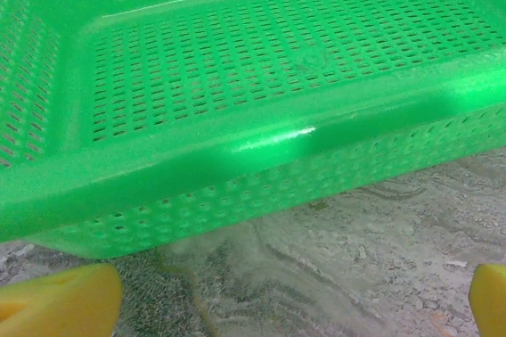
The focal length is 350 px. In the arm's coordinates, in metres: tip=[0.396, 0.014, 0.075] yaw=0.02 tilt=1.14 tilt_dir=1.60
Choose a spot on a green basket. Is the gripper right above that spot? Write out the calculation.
Green basket: pixel (197, 86)
Where the gripper would land: (295, 335)
Gap right in the image ≈ -0.060 m
Gap up in the image ≈ 0.137 m
Image right, in the arm's axes = (cos(yaw), sin(yaw)) = (cos(0.02), sin(0.02)) = (1.000, 0.020)
Image up, in the arm's axes = (-sin(yaw), cos(yaw)) = (-0.020, 1.000)
Move = gap right × image right + gap up × image up = -0.060 × (1.000, 0.020) + 0.137 × (-0.020, 1.000) = (-0.063, 0.136) m
New position = tip + move = (0.396, 0.014) + (-0.063, 0.136) = (0.333, 0.150) m
Distance to move = √((-0.063)² + 0.136²) = 0.150 m
Lined up (within 0.02 m)? 0.150 ≥ 0.02, so no
